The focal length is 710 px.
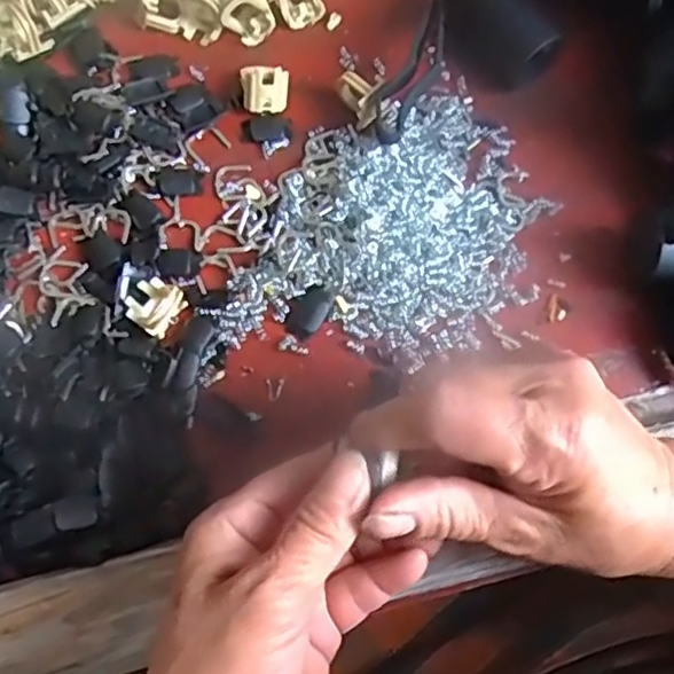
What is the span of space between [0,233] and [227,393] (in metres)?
0.129

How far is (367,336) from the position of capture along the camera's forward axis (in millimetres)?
315

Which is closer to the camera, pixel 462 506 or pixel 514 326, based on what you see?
pixel 462 506

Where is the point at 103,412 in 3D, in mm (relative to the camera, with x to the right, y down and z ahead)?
(-97, 31, 296)

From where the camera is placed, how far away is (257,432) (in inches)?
12.00

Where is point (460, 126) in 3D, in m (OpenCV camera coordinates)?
(0.060, -0.102, 0.346)

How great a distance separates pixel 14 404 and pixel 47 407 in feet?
0.044

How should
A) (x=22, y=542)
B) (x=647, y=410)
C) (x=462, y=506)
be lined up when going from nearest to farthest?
(x=462, y=506)
(x=22, y=542)
(x=647, y=410)

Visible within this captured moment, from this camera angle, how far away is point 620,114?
334 millimetres

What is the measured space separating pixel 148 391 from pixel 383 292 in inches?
4.36

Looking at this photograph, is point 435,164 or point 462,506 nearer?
point 462,506

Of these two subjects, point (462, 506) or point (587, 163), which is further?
point (587, 163)

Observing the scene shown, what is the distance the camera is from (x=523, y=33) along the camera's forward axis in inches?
13.56

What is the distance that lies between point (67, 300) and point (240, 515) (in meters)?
0.147

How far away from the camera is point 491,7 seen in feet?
1.126

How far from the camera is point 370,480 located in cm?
22.2

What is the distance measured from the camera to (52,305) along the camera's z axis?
1.049 ft

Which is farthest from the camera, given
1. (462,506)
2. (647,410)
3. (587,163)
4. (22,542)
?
(587,163)

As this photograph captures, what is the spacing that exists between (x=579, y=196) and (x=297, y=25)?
0.547 ft

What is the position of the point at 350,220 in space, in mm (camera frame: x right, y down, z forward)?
(6, -53, 323)

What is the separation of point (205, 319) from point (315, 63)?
5.76 inches

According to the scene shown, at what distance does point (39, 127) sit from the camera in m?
0.341

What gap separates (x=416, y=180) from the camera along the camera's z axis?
0.328 meters
